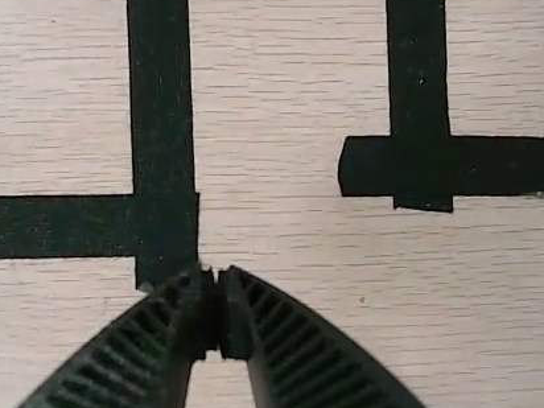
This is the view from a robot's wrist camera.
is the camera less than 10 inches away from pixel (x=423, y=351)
yes

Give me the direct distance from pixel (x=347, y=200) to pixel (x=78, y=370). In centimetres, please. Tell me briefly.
The distance of pixel (x=347, y=200) from pixel (x=78, y=370) is about 10.6 centimetres.

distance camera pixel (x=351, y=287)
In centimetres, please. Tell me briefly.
The distance from the camera to pixel (x=351, y=287) is 18.2 centimetres.

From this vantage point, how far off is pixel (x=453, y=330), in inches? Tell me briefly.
From the viewpoint of this photo, pixel (x=453, y=330) is 7.2 inches away.

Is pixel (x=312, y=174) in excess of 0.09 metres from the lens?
yes

